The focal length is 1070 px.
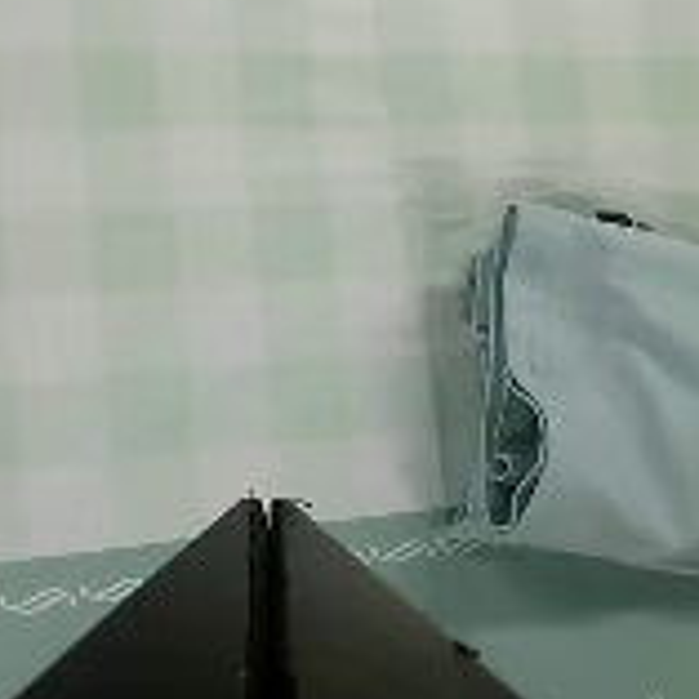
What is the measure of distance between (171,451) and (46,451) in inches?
2.18

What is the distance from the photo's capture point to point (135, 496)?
473 mm

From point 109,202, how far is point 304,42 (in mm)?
130

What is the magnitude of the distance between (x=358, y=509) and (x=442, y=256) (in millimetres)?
135

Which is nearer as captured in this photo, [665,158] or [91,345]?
[91,345]

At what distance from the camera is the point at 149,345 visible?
0.485m

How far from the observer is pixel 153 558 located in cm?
47.2

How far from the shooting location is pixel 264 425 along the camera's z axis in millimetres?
498

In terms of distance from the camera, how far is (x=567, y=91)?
582mm

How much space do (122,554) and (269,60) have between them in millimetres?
248

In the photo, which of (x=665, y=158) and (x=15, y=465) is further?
(x=665, y=158)

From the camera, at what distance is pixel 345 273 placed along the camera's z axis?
0.523m

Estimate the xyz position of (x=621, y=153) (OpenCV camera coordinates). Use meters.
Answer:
(0.145, -0.105, 0.587)

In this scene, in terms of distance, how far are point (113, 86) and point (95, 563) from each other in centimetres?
22.0

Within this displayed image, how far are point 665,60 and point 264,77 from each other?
9.14 inches

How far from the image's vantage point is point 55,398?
467mm

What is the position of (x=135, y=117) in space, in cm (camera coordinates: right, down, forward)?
(-10.0, -10.9, 49.9)

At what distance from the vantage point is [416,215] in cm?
54.1

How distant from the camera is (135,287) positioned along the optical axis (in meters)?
0.487

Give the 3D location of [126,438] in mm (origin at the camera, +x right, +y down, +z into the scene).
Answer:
(-100, 40, 476)
